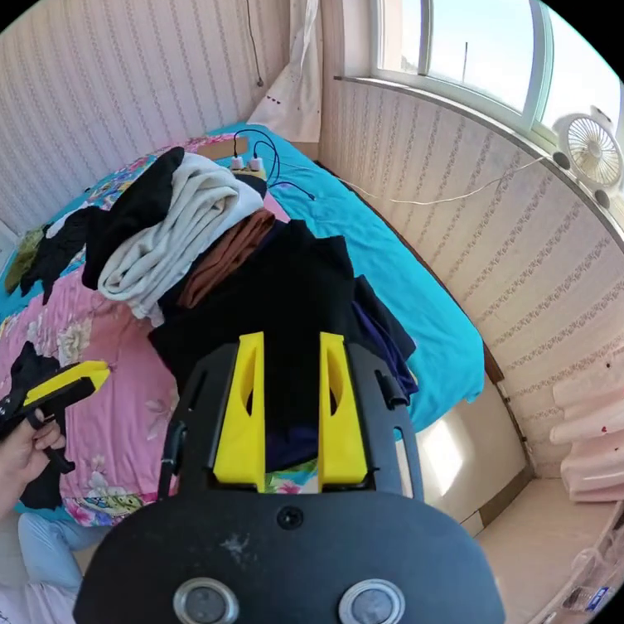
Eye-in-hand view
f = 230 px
closer to camera (the spot at (x=154, y=170) vs the spot at (x=234, y=239)) - The spot at (x=154, y=170).
distance from camera to the spot at (x=147, y=180) - 245mm.
the spot at (x=376, y=133)-to-spot at (x=288, y=133) depth gap - 285mm.
depth of the spot at (x=145, y=152) - 1208mm.
the spot at (x=495, y=316) depth (from camera) - 880mm.
real distance the spot at (x=495, y=316) to the spot at (x=376, y=133) - 1161mm.
